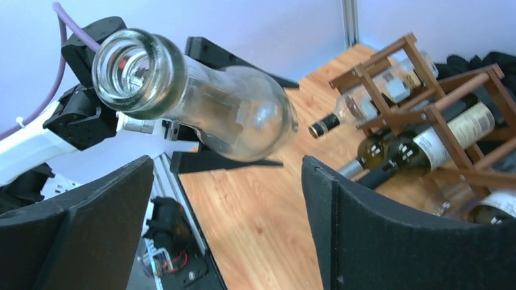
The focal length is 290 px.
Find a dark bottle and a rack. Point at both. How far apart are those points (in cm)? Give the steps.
Dark bottle: pixel (416, 151), depth ≈ 43.9 cm
Rack: pixel (472, 172), depth ≈ 39.4 cm
Gap in the image plane ≈ 5.6 cm
Depth gap = 43.9 - 39.4 = 4.5 cm
Straight-line distance = √(gap in the image plane² + depth gap²) = √(5.6² + 4.5²) = 7.2 cm
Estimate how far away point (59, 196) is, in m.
0.090
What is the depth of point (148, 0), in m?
0.656
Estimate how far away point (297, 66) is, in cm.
95.1
